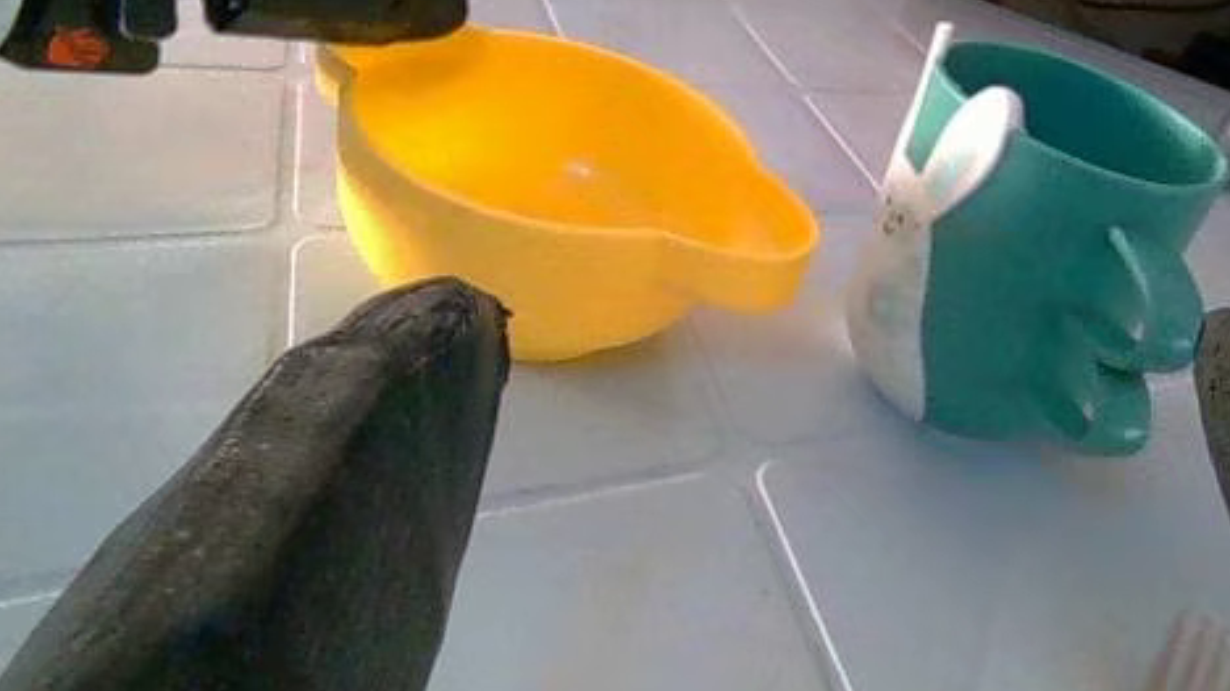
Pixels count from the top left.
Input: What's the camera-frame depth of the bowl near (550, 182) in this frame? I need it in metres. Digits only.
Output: 0.323
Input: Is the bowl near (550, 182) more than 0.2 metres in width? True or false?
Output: false
